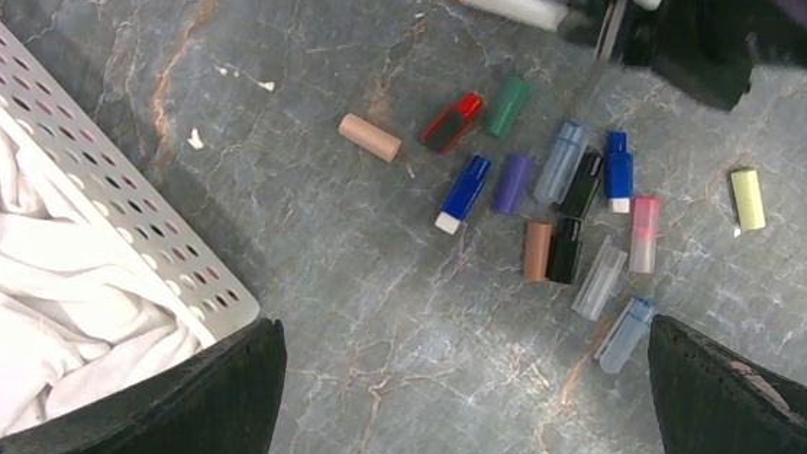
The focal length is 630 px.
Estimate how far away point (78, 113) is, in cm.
31.2
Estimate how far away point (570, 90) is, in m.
0.321
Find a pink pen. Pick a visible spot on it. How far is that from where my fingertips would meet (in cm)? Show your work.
Where the fingertips would meet: pixel (463, 332), depth ≈ 14.9 cm
Pink pen: pixel (648, 205), depth ≈ 32.1 cm
Forward = object depth − fingertip depth = 32.1 − 14.9 = 17.2 cm
Right of the fingertips ≈ 9.2 cm
Down from the fingertips ≈ -4.4 cm
Total distance = √(forward² + right² + down²) = √(17.2² + 9.2² + (-4.4)²) = 20.0 cm
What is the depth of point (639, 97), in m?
0.321
